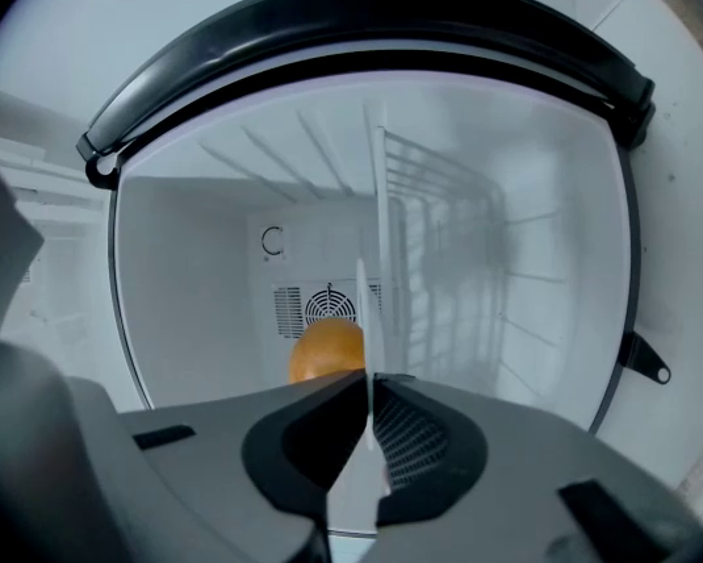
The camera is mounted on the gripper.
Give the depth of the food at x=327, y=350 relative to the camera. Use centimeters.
13.3 centimeters

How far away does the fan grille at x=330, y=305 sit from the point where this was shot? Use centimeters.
30.9 centimeters

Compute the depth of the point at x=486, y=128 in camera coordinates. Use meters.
0.099 meters

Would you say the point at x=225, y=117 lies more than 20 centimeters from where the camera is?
nope

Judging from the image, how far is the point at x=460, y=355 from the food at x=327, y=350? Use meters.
0.265 meters

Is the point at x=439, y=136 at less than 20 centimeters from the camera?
yep

